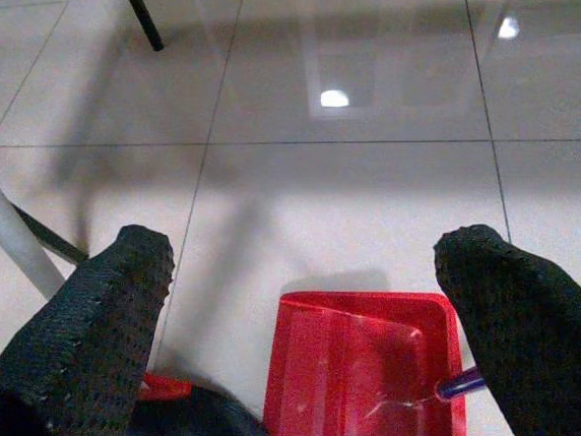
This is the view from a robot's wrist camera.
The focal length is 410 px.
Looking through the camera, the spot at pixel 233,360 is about 62.5 centimetres away.
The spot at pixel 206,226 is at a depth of 74.8 centimetres.
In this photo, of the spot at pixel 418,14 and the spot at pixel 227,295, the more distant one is the spot at pixel 418,14.
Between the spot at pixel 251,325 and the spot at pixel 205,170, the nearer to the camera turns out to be the spot at pixel 251,325.
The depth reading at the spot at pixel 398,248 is 67.2 centimetres.
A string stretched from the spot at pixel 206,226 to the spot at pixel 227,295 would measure 14.2 centimetres.
